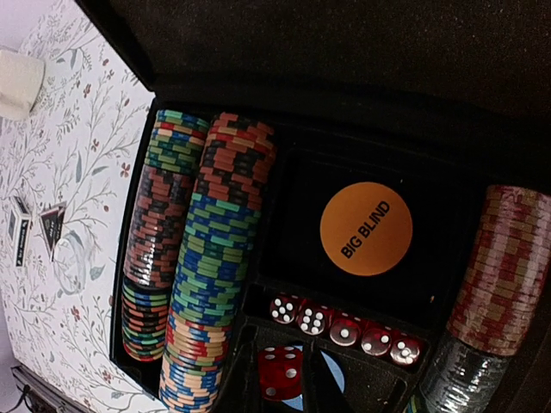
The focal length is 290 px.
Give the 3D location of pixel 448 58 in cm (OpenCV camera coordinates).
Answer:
(6.5, -5.5, 8.8)

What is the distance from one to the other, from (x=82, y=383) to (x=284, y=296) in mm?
314

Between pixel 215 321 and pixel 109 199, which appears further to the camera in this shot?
pixel 109 199

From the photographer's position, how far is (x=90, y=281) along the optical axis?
0.244 meters

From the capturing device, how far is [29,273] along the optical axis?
312 millimetres

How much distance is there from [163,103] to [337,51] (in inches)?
4.44

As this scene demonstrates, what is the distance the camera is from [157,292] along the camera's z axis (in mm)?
161

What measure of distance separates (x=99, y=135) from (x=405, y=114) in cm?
26.8

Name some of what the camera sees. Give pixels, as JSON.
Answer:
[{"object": "blue disc", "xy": [337, 372]}]

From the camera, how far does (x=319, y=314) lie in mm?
140

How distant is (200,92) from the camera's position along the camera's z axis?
0.497 feet

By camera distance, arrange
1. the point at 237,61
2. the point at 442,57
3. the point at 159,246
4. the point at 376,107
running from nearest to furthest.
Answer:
the point at 442,57
the point at 376,107
the point at 237,61
the point at 159,246

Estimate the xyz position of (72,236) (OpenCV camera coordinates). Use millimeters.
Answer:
(-217, 34, 259)

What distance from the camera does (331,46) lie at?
10.9cm

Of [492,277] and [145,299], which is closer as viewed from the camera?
[492,277]

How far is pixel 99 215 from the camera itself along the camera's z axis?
240mm

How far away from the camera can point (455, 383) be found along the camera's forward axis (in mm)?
95

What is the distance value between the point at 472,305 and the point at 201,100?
16.8 centimetres
